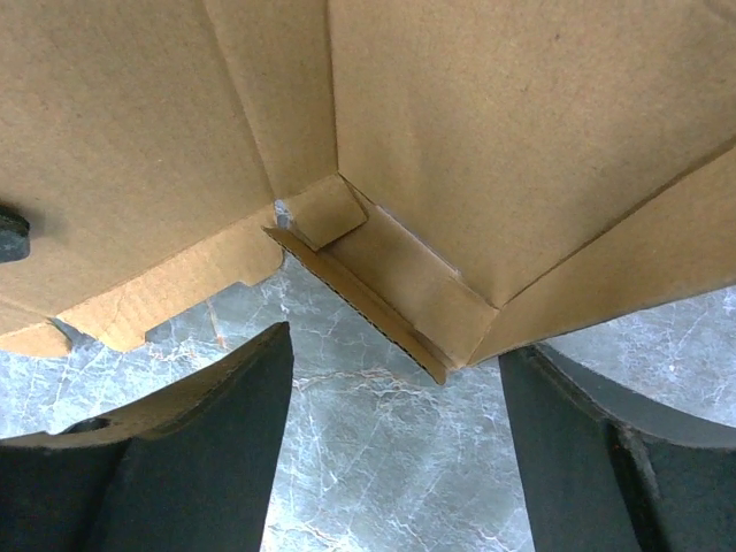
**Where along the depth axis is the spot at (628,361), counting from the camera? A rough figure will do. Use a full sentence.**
The spot at (628,361) lies at roughly 17 cm from the camera.

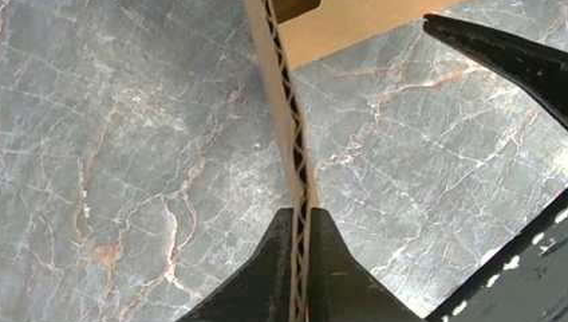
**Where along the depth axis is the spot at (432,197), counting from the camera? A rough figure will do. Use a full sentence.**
The spot at (432,197) lies at roughly 26 cm from the camera.

